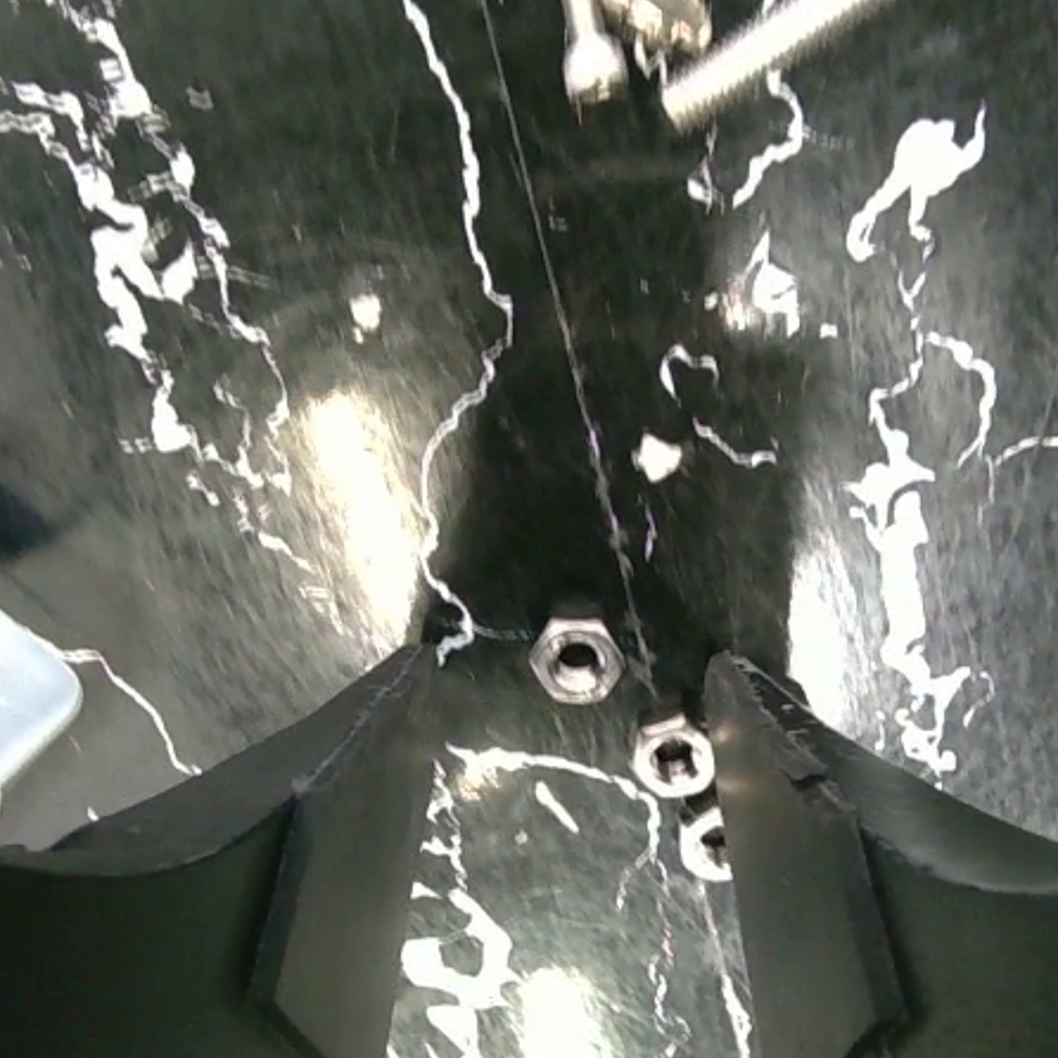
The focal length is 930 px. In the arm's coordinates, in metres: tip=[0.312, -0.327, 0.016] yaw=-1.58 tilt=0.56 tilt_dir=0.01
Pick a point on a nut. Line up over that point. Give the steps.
Nut: at (577, 663)
Going straight down, the gripper lands at: (573, 666)
Offset right in the image ≈ 0.001 m
Offset up in the image ≈ 0.000 m
Image right, in the arm's axes = (cos(yaw), sin(yaw)) = (cos(-1.58), sin(-1.58)) = (-0.009, -1.000)
Image up, in the arm's axes = (-sin(yaw), cos(yaw)) = (1.000, -0.009)
Move = offset right * image right + offset up * image up = 0.001 * (-0.009, -1.000) + 0.000 * (1.000, -0.009) = (0.000, -0.001) m
Goal = tip + move = (0.312, -0.327) + (0.000, -0.001) = (0.312, -0.328) m
Distance to move = sqrt(0.000^2 + (-0.001)^2) = 0.001 m
Lined up before the move (within 0.02 m)? 0.001 < 0.02, so yes
